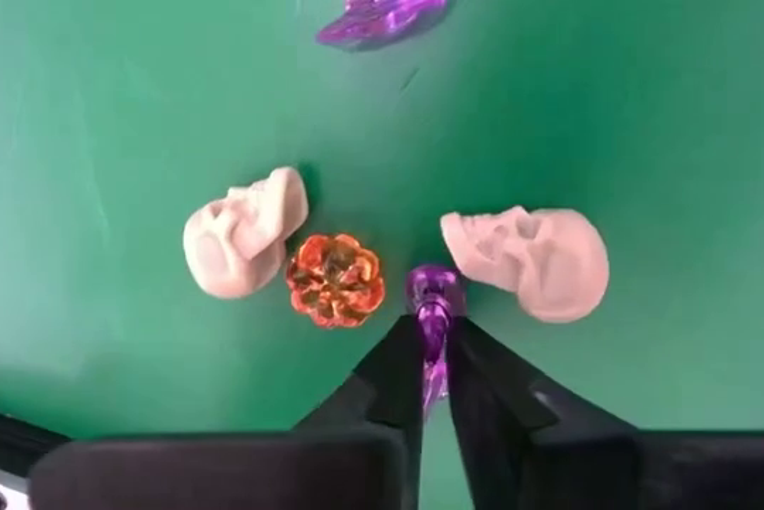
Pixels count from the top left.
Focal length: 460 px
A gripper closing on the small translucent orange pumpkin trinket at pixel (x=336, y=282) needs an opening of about 2 cm.
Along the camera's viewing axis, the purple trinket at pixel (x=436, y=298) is 11 cm out.
